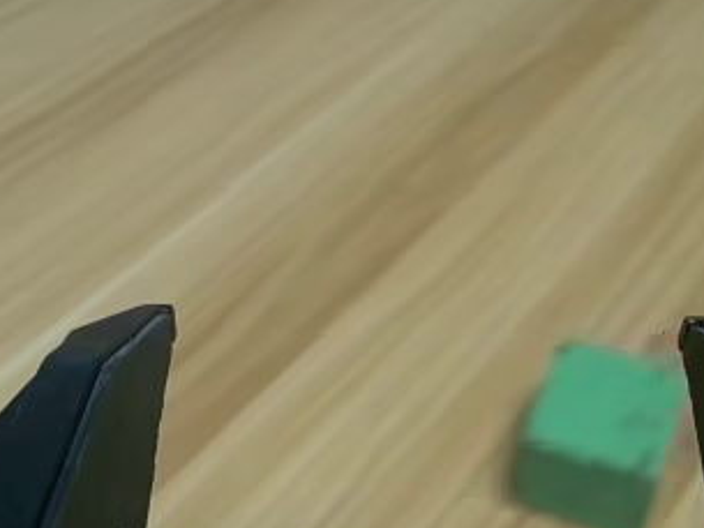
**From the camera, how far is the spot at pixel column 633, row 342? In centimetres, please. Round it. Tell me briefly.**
Around 32 cm.

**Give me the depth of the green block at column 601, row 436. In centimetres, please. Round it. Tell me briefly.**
Roughly 25 cm.

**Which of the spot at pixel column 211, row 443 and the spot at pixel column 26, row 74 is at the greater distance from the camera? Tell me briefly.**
It's the spot at pixel column 26, row 74.

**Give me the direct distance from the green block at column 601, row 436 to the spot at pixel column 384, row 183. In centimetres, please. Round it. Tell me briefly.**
18 cm or so.

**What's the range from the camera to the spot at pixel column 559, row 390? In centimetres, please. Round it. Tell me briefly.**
Depth: 26 cm.

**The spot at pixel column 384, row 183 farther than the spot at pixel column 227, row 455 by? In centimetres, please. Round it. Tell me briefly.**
About 9 cm.

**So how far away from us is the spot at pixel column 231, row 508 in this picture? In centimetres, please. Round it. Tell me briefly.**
Maybe 29 cm.

